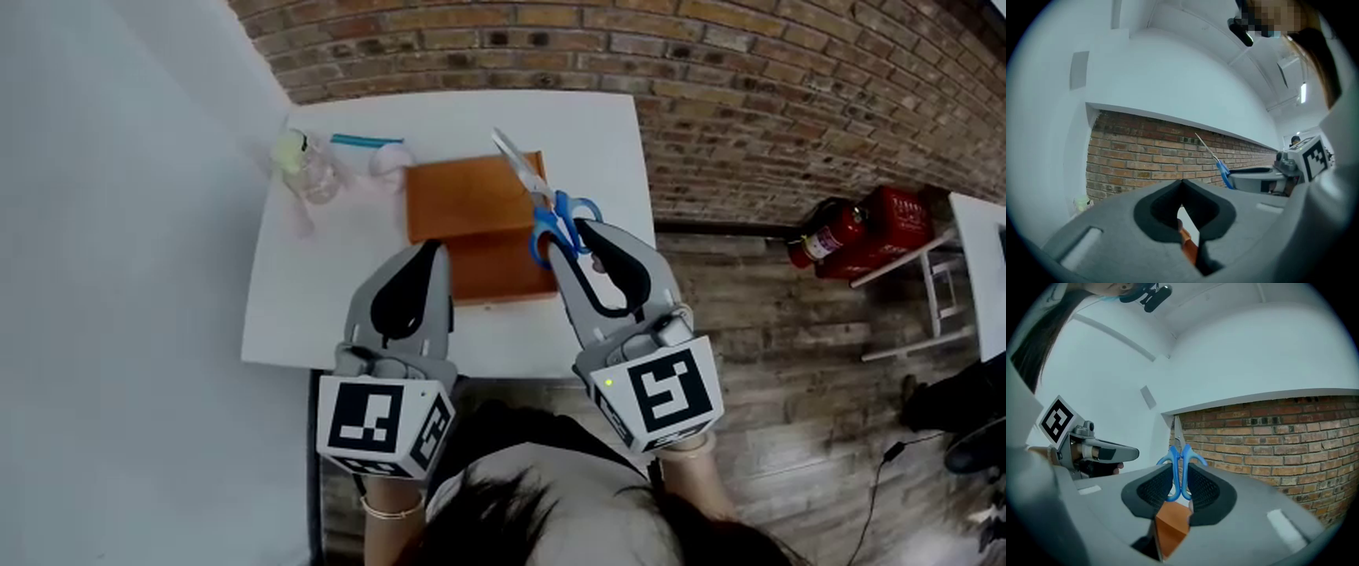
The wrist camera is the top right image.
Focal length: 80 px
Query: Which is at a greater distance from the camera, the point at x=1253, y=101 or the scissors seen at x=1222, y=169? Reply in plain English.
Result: Between the scissors seen at x=1222, y=169 and the point at x=1253, y=101, the one that lies farther from the camera is the point at x=1253, y=101.
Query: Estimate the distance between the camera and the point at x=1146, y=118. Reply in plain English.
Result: The point at x=1146, y=118 has a depth from the camera of 60.6 cm.
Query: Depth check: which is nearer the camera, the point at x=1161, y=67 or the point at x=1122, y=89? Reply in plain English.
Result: Depth-wise, of the point at x=1161, y=67 and the point at x=1122, y=89, the nearer is the point at x=1122, y=89.
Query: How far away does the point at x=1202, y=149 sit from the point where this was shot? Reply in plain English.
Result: In this image, the depth of the point at x=1202, y=149 is roughly 76.2 cm.
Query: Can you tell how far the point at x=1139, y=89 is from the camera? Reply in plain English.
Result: In camera coordinates, the point at x=1139, y=89 has a depth of 46.4 cm.
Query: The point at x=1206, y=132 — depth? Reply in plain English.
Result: In this image, the depth of the point at x=1206, y=132 is roughly 82.0 cm.
